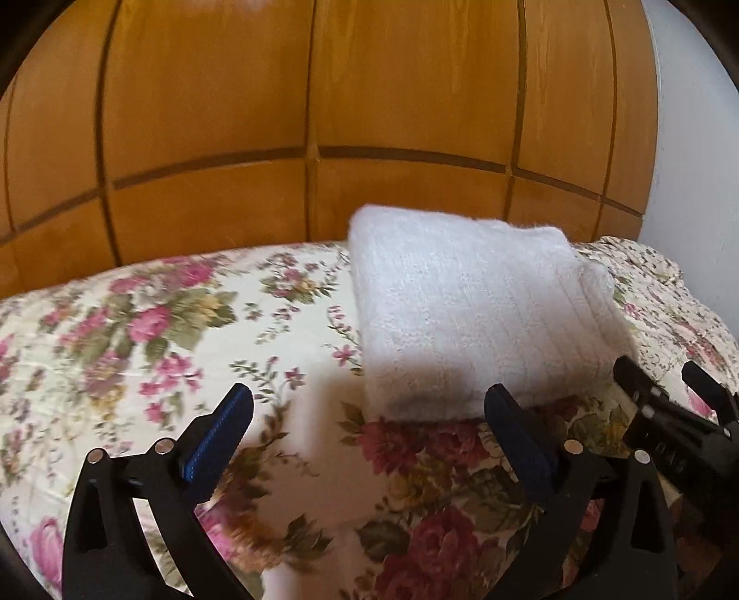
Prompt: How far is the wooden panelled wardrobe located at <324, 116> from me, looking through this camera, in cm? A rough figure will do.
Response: 36 centimeters

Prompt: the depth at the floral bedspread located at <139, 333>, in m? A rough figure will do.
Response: 0.21 meters

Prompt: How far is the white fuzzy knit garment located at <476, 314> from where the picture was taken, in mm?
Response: 175 millimeters

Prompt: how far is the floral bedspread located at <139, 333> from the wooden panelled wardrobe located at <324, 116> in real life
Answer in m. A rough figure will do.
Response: 0.39 meters

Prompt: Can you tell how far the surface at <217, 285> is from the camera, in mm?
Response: 282 millimeters

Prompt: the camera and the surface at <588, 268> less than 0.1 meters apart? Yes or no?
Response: No

